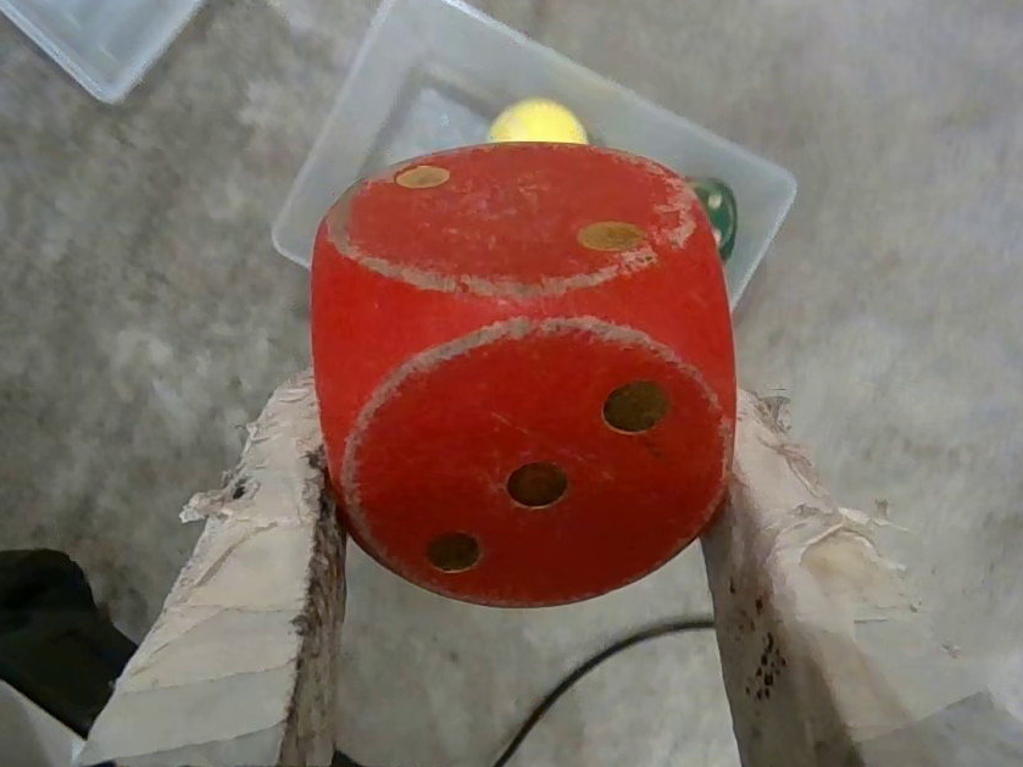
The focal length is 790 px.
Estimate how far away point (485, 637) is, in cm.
56.0
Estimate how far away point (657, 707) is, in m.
0.56
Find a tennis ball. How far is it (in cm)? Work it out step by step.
Position in the image: (534, 120)
Edge pixels: (495, 119), (580, 121)
Span in pixels = √((580 - 495)² + (121 - 119)²) = 85 px
Actual span ≈ 5.3 cm
Depth = focal length × actual span / span in pixels = 790 × 5.3 / 85 = 49.3 cm
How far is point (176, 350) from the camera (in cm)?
55.3
